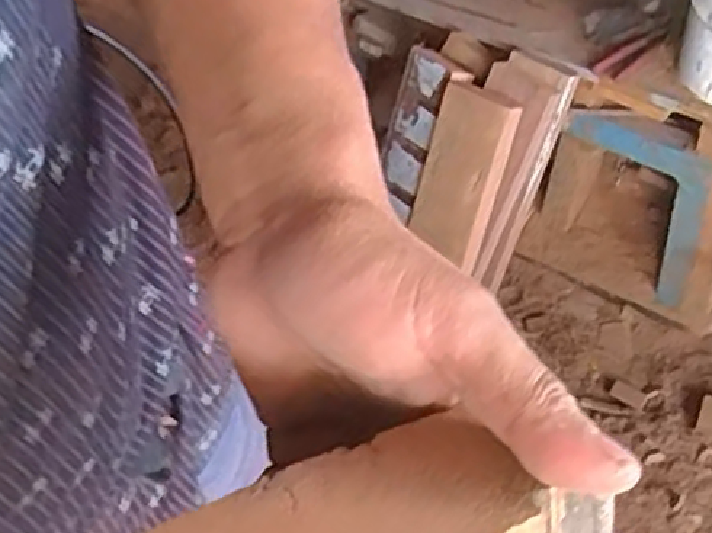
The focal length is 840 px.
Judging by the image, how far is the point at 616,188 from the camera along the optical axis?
5.468ft

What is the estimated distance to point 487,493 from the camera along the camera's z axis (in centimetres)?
20.8

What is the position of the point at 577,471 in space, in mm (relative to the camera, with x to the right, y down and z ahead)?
(54, 50, 196)

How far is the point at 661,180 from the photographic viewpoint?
1560 millimetres

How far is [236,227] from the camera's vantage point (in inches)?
10.78

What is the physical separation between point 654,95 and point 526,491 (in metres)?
1.13

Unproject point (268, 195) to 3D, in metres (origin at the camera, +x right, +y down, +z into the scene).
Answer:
(-0.025, -0.021, 0.266)

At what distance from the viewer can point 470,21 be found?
141.3 cm

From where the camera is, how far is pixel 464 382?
0.22 meters

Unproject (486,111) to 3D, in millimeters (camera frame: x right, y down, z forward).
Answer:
(197, -232, 1256)

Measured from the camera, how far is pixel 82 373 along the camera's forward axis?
0.38m

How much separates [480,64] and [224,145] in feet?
3.59

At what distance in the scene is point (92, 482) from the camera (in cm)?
42.1

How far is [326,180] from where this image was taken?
0.26 meters

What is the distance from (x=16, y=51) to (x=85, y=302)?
0.432ft

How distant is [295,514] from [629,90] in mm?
1187

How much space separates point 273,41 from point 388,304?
11.9cm
